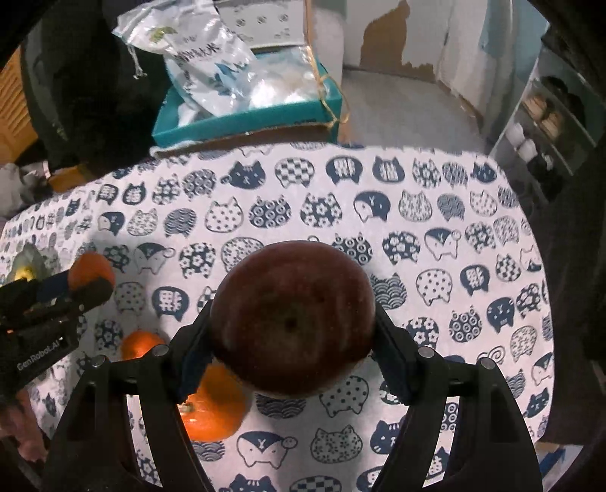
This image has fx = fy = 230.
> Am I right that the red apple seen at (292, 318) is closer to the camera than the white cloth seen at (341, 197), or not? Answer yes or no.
Yes
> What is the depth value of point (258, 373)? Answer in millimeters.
~77 millimeters
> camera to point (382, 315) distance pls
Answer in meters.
~0.094 meters
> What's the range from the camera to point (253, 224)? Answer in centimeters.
~22.6 centimeters
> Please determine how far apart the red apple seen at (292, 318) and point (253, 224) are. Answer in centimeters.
~16.1 centimeters
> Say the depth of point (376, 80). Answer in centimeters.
~108.4 centimeters
